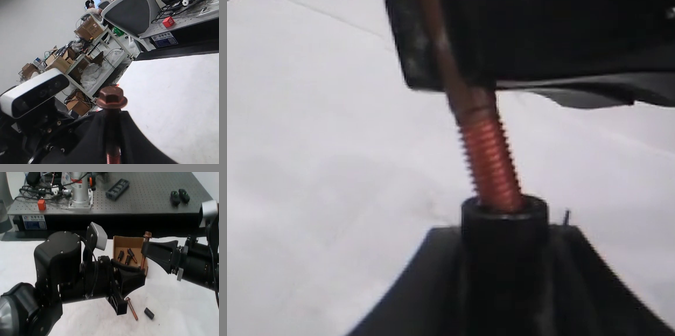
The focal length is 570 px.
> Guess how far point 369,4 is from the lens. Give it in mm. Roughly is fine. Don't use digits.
Six hundred twenty-six millimetres
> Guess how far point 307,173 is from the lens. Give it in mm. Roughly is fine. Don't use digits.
Four hundred seventy-four millimetres
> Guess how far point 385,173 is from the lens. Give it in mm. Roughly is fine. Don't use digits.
Five hundred millimetres
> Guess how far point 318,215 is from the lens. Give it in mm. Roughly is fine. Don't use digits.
Four hundred forty-four millimetres
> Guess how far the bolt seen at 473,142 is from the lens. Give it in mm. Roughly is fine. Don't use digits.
One hundred eleven millimetres
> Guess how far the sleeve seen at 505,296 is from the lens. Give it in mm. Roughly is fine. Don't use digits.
One hundred six millimetres
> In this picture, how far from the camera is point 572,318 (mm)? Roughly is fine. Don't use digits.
Eighty-nine millimetres
